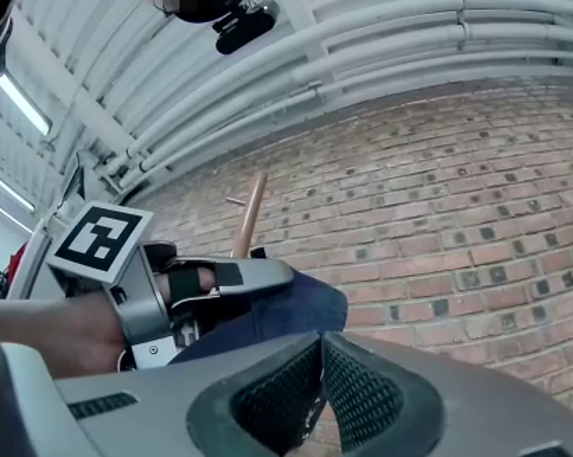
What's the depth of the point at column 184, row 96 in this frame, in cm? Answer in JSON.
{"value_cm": 145.8}
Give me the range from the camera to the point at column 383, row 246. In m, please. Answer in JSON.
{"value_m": 0.555}
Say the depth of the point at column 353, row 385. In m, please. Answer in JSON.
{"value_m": 0.072}
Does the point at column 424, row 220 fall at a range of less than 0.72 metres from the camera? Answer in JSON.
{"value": true}
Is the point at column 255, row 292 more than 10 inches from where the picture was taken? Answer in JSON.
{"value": false}
